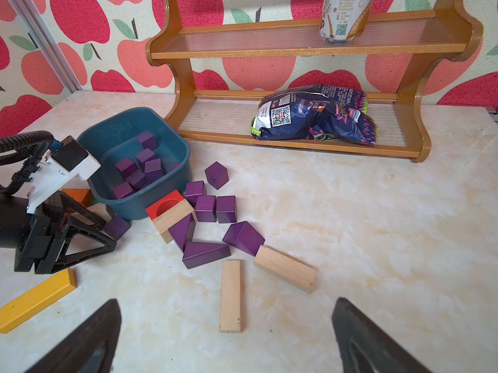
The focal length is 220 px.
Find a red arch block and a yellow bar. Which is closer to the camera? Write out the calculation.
Red arch block: at (168, 206), depth ≈ 35.7 cm
Yellow bar: at (35, 299), depth ≈ 28.9 cm
Comparison: 28.9 < 35.7
Answer: yellow bar
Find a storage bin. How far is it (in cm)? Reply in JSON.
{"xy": [113, 120], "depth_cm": 46.6}
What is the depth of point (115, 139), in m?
0.48
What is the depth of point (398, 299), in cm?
25.1
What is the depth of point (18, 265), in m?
0.24
